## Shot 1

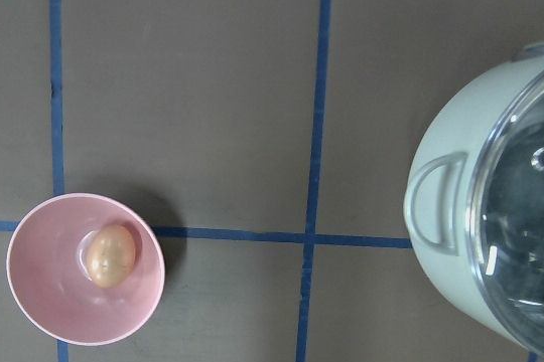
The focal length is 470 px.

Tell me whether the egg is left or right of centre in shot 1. left
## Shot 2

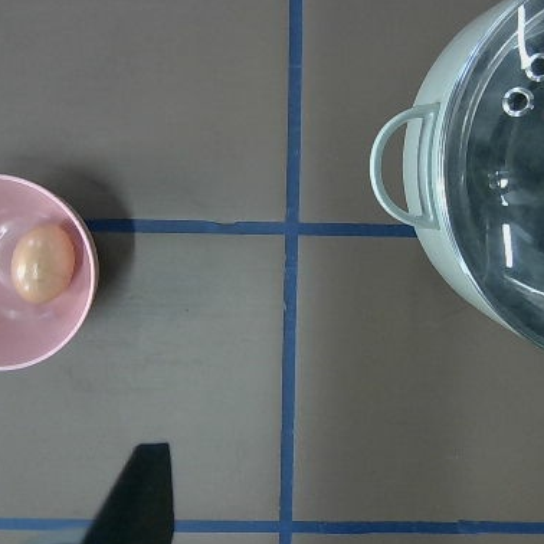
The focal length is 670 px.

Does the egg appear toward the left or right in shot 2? left
